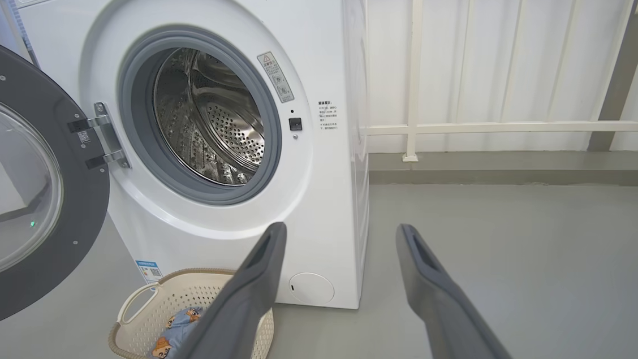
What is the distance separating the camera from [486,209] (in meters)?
0.991

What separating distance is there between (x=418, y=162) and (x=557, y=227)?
1.918 feet

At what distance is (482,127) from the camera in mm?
1191

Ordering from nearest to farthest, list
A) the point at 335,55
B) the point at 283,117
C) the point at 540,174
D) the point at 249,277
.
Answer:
the point at 249,277
the point at 335,55
the point at 283,117
the point at 540,174

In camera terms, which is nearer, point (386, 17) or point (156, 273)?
point (156, 273)

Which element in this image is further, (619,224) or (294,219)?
(619,224)

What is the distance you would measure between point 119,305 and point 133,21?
71.4cm

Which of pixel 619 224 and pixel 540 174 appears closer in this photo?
pixel 619 224

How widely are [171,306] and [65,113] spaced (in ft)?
1.459

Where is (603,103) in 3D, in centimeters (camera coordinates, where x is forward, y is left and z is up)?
(105.7, -116.0, 31.1)

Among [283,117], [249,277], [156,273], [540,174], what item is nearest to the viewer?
[249,277]

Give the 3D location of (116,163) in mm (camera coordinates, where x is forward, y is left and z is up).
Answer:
(602, 428, 34)

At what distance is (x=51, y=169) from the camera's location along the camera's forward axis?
1.575 ft

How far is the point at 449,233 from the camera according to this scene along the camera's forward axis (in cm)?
89.5

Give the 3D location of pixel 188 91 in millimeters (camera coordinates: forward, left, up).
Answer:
(775, 354, 239)

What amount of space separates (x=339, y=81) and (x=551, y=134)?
1.322 metres

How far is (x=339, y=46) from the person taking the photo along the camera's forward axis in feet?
1.322

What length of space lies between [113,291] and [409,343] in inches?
32.56

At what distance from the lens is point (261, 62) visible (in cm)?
45.3

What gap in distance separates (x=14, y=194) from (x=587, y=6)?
5.626 feet

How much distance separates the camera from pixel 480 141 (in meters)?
1.321

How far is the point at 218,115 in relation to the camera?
0.801m

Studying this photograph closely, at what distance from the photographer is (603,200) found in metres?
0.945
